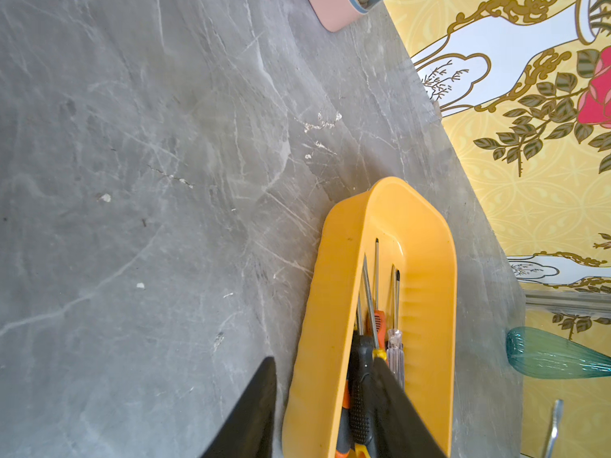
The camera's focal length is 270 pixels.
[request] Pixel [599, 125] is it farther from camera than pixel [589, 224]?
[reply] No.
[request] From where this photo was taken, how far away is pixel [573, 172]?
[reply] About 46.7 cm.
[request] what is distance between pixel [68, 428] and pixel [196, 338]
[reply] About 6.5 cm.
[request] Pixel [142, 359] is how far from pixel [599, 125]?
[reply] About 64.3 cm.
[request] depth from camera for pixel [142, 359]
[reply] About 16.4 cm.
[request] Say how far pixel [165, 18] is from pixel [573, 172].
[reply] About 65.0 cm.
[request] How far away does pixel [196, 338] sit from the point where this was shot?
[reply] About 18.3 cm.
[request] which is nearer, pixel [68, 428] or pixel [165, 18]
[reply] Pixel [68, 428].
